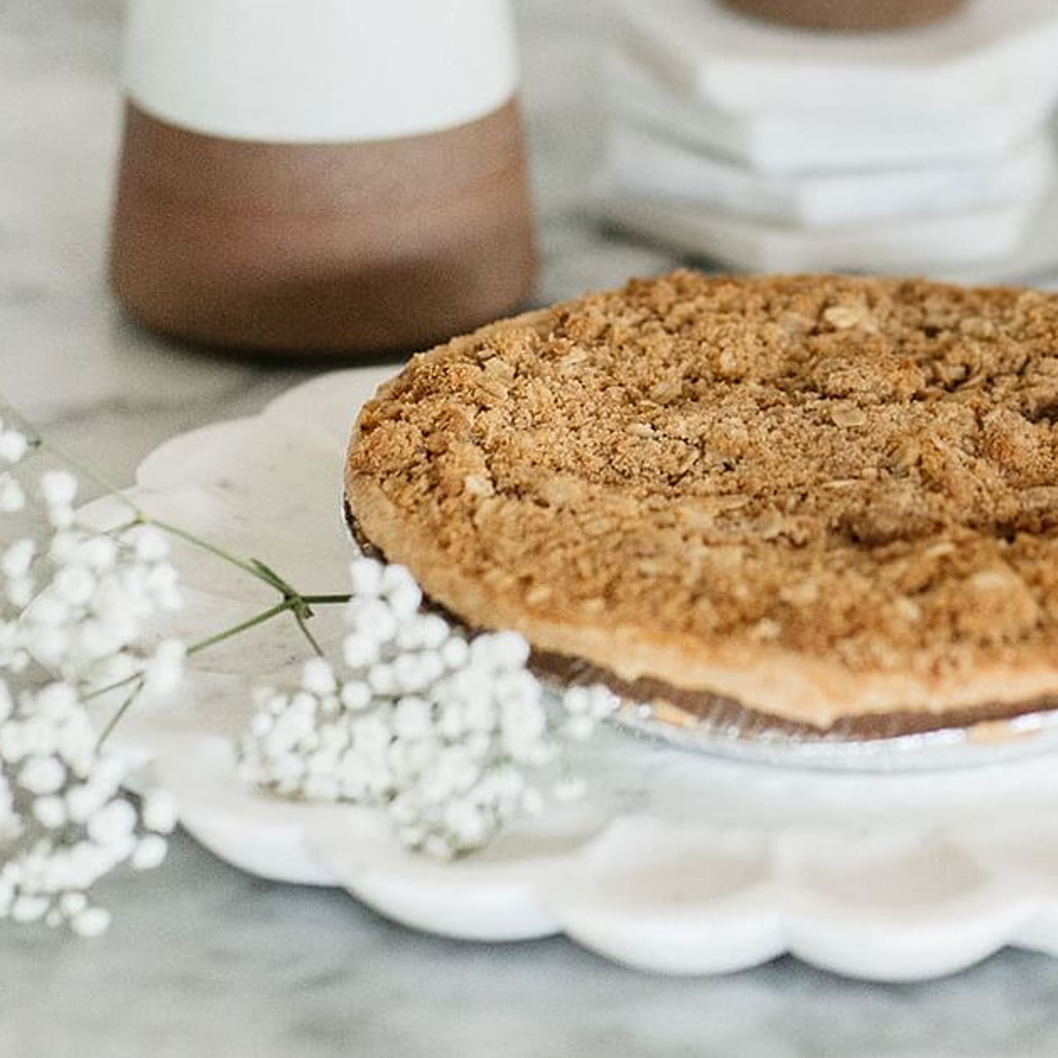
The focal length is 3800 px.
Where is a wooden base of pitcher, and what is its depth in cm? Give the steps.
Position in the image: (323, 238)
Opposite edges: (113, 242), (532, 232)
Apparent size = sqrt((532 - 113)^2 + (242 - 232)^2) = 419 px
Physical size ≈ 10.1 cm
Depth = focal length * physical size / apparent size = 3800 * 10.1 / 419 = 91.6 cm
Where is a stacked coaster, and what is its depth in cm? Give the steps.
Position in the image: (837, 130)
Opposite edges: (608, 144), (1050, 113)
Apparent size = sqrt((1050 - 608)^2 + (144 - 113)^2) = 443 px
Physical size ≈ 11.5 cm
Depth = focal length * physical size / apparent size = 3800 * 11.5 / 443 = 98.6 cm
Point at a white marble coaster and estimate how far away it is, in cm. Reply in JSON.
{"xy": [861, 64], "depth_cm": 97.3}
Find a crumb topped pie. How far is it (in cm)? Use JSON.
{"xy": [869, 493], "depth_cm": 78.3}
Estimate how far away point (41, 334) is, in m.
0.956
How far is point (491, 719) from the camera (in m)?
0.726
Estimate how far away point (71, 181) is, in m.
1.037
